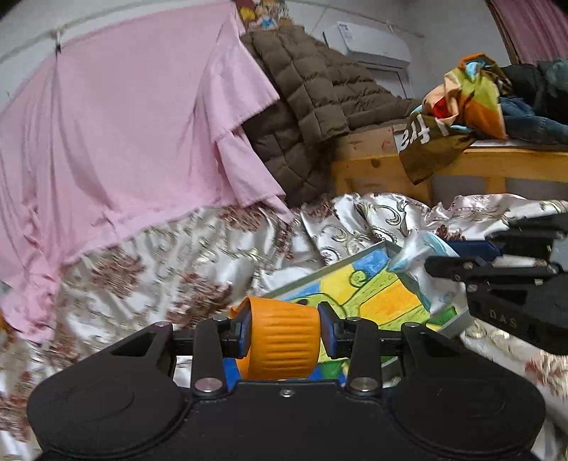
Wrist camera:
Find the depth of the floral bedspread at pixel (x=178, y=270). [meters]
The distance from the camera to the floral bedspread at pixel (x=178, y=270) is 0.557m.
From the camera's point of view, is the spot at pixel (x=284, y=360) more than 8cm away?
yes
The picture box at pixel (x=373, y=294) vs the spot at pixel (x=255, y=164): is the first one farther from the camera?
no
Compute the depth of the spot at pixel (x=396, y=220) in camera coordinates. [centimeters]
The spot at pixel (x=396, y=220) has a depth from the camera of 52.2cm.
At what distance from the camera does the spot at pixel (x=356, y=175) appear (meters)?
Relative to the camera, the spot at pixel (x=356, y=175) sits at a depth of 0.700m.
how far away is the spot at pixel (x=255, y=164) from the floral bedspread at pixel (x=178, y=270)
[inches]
Straight-line distance, the floral bedspread at pixel (x=178, y=270) to the spot at pixel (x=255, y=164): 15.4in.
